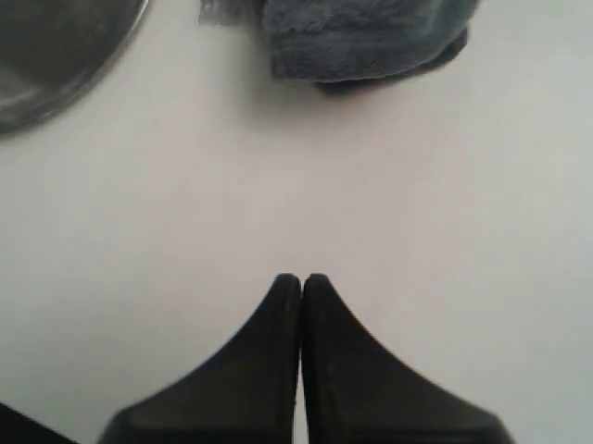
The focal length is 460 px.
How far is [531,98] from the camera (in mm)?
246

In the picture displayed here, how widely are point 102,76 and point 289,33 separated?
0.130 metres

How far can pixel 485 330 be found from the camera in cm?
24.0

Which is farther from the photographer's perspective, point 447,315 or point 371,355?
point 447,315

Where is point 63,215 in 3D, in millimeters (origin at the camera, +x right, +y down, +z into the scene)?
(-137, 7, 272)

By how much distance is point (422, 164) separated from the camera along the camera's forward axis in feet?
0.820

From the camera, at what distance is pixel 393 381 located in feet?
0.221

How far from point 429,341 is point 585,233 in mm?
97

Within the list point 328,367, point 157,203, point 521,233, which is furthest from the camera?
point 157,203

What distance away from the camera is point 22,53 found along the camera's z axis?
281mm

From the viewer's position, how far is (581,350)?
0.234 metres

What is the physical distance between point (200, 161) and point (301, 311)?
182mm

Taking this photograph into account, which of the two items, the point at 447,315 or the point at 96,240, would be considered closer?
the point at 447,315

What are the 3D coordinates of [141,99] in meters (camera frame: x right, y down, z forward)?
(-0.092, -0.062, 0.272)

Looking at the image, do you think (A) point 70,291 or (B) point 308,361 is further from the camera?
(A) point 70,291

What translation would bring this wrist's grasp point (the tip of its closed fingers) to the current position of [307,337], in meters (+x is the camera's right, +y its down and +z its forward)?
(0.001, -0.005, -0.023)

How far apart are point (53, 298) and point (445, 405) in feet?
0.869

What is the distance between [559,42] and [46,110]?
0.289 metres

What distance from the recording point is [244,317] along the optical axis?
256 millimetres

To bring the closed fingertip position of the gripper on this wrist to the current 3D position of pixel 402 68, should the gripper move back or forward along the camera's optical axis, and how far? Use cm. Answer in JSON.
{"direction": "forward", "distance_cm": 8.2}

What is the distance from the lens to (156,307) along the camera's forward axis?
0.262m

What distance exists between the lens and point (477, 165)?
0.246 meters

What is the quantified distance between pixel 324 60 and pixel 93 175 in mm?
156

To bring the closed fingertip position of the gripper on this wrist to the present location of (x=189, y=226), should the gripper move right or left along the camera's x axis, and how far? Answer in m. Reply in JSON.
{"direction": "left", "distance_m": 0.063}

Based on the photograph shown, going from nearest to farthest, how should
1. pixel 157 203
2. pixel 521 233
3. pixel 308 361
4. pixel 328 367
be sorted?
pixel 328 367 < pixel 308 361 < pixel 521 233 < pixel 157 203

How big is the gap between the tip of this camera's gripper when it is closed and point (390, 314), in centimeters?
13.8

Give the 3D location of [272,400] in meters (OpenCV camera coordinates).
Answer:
(-0.003, 0.026, 0.060)
